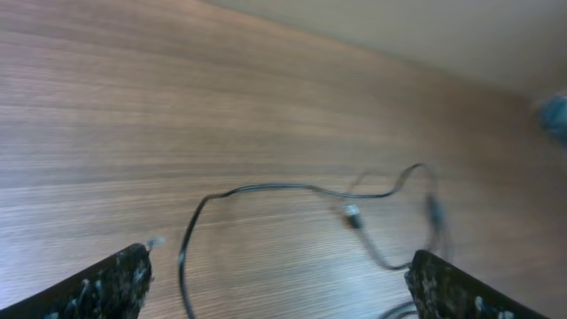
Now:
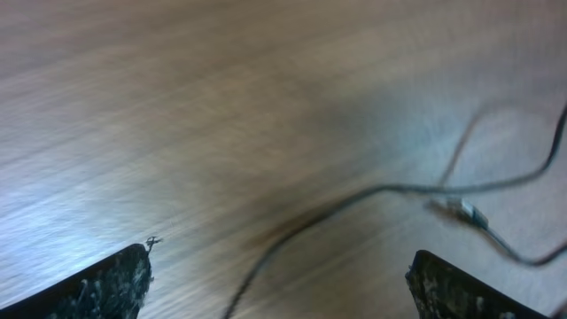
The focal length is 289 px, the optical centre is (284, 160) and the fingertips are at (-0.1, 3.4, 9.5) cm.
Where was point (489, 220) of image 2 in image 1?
[367, 227]
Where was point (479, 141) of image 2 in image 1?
[365, 186]
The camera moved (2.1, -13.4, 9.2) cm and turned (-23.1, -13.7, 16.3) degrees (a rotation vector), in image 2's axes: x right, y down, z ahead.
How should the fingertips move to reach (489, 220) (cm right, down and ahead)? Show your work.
Match in image 1: (367, 227)
Lens distortion: small
With the camera's turn undone = (367, 227) rotated by (23.1, 13.7, -16.3) degrees = (450, 71)
Parallax in y = 71 - 220 = -149 px
Pixels from centre = 71 - 160 = -89 px
Depth = (focal length * move down - pixels from centre * move ahead) / parallax = (289 * (-13.4) - (-89) * 9.2) / (-149) = (-3872.6 - (-818.8)) / (-149) = -3053.8 / (-149) = 20.5 cm
Right of the camera: about 14.8 cm
Down from the camera: about 4.3 cm
From the fingertips = (right, down, depth) - fingertips = (14.8, 4.3, 20.5) - (-0.1, 3.4, 9.5) = (14.9, 0.9, 11.0) cm
Is that point where the fingertips would close? no
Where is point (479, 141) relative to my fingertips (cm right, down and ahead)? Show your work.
Match in image 1: (365, 186)
Lens distortion: small
With the camera's turn undone = (365, 186) rotated by (23.1, 13.7, -16.3) degrees = (442, 23)
Parallax in y = 23 - 141 = -118 px
Pixels from centre = 23 - 160 = -137 px
Depth = (focal length * move down - pixels from centre * move ahead) / parallax = (289 * (-13.4) - (-137) * 9.2) / (-118) = (-3872.6 - (-1260.4)) / (-118) = -2612.2 / (-118) = 22.1 cm
Right of the camera: about 15.2 cm
Down from the camera: about -1.5 cm
From the fingertips = (right, down, depth) - fingertips = (15.2, -1.5, 22.1) - (-0.1, 3.4, 9.5) = (15.3, -4.9, 12.6) cm
Is that point where the fingertips would close? no
